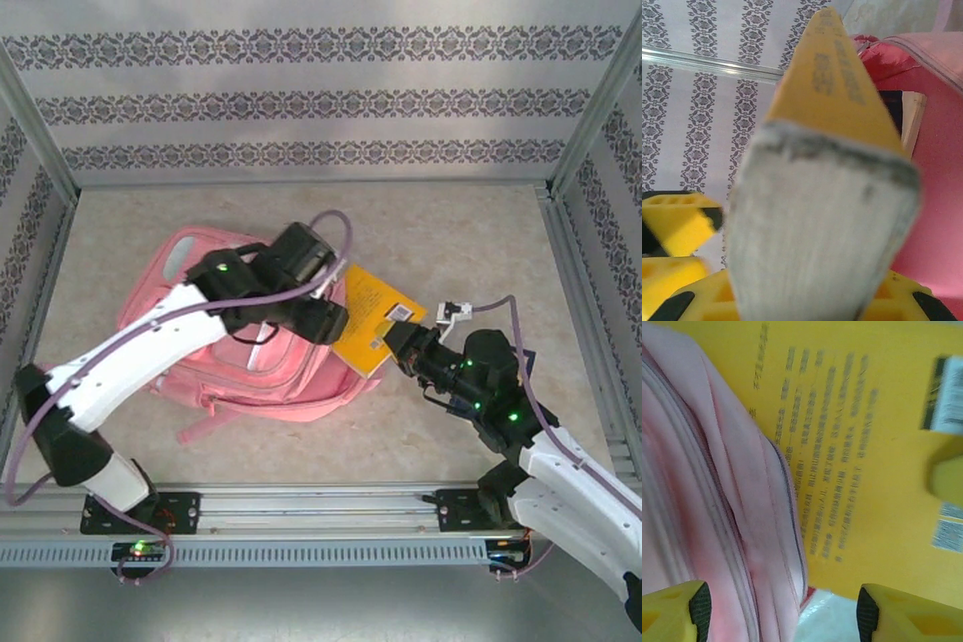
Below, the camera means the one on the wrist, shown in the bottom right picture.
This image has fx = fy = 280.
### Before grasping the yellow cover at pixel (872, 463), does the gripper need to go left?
No.

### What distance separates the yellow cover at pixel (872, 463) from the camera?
About 5.1 inches.

